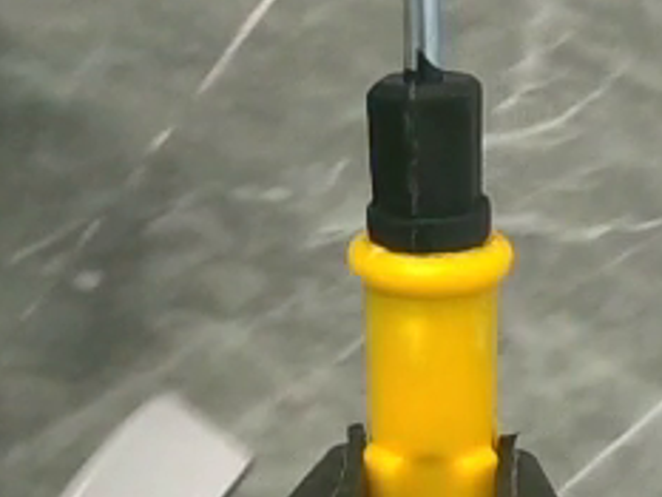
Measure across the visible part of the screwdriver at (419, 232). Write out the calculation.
Actual size ≈ 1.4 cm
Endpoints: (365, 232), (492, 232)
Apparent size = 492 - 365 = 127 px
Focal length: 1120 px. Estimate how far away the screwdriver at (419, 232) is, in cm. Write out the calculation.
Distance from the camera = focal length × actual size / apparent size = 1120 × 1.4 / 127 = 12.3 cm
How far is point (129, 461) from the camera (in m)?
0.31
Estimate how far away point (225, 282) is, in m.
0.34
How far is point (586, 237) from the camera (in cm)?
38.2
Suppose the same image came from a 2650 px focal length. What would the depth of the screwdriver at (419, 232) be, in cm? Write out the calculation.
Distance from the camera = focal length × actual size / apparent size = 2650 × 1.4 / 127 = 29.2 cm
